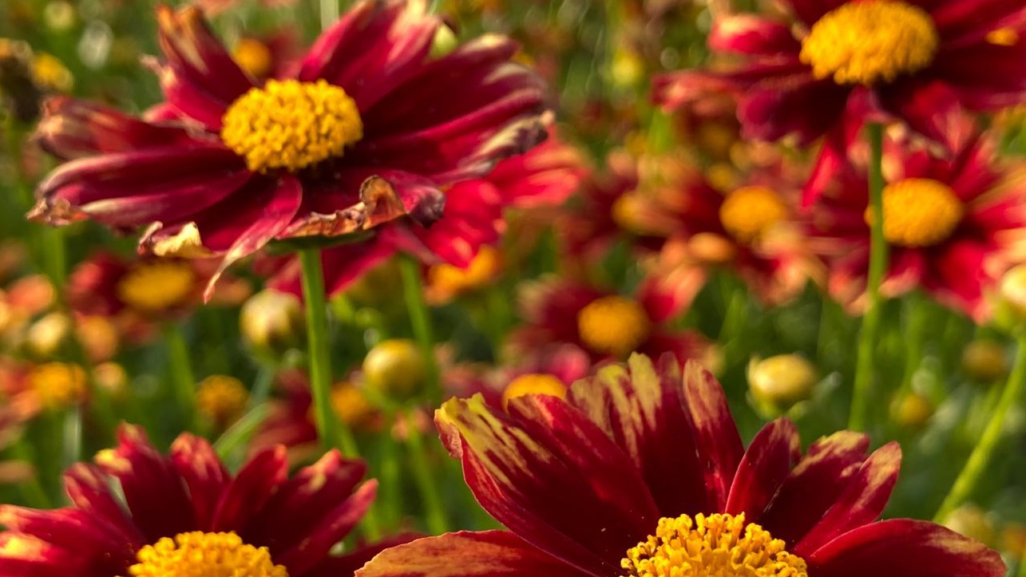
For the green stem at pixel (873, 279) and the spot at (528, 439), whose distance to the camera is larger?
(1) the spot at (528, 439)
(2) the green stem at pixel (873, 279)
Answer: 2
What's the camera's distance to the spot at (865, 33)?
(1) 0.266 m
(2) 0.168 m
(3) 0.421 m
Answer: 2
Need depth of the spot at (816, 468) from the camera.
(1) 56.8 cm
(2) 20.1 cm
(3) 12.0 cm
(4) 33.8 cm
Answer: 3
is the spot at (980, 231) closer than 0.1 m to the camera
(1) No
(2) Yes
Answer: 1
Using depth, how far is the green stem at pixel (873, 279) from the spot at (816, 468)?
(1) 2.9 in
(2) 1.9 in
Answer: 2
